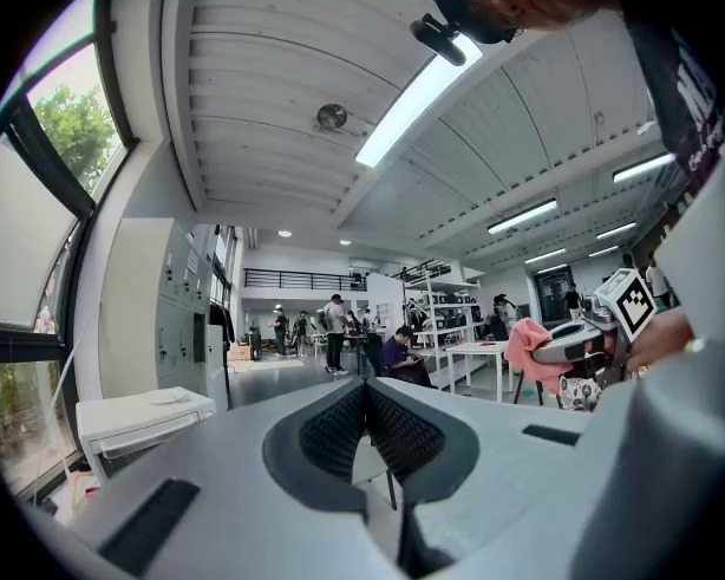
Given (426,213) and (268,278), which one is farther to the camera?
(268,278)

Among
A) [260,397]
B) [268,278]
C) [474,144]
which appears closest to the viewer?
[474,144]

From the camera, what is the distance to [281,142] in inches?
50.88

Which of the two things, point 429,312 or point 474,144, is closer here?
point 474,144

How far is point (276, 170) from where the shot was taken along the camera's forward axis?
1617 millimetres

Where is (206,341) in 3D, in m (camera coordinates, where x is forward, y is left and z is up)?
(1.137, 1.273, -0.421)

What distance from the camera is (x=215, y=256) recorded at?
3.36 meters

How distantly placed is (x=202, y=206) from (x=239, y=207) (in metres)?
0.47

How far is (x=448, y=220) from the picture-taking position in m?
2.88

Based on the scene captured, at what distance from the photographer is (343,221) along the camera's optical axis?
2684 mm

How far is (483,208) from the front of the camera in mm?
2385

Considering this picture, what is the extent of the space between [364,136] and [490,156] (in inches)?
57.53

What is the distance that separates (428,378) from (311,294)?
14.562ft

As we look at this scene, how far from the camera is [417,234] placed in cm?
336.5

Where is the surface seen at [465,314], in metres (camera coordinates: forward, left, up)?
(3.341, -2.117, -0.504)

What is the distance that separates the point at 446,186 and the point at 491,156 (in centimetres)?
67.6

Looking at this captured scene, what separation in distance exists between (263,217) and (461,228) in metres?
3.09

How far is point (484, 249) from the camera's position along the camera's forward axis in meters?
4.12

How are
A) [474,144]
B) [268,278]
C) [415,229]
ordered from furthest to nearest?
[268,278] → [415,229] → [474,144]

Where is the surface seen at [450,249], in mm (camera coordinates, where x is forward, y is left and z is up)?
(4163, -2205, 1012)

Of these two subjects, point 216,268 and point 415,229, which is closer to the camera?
point 415,229

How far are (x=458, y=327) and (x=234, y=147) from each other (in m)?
3.88

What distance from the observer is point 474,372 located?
120.35 inches
